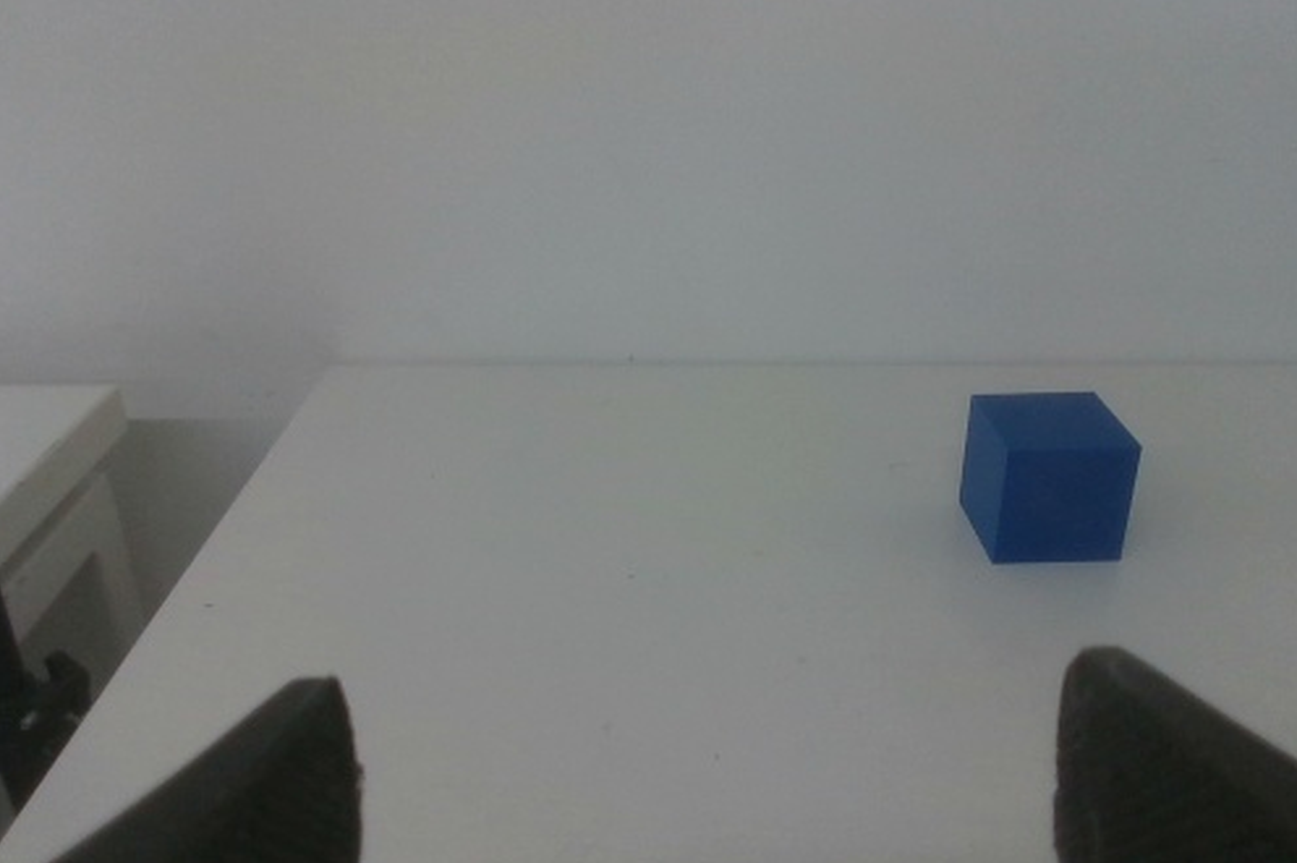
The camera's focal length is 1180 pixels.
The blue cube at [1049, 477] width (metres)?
0.069 metres.
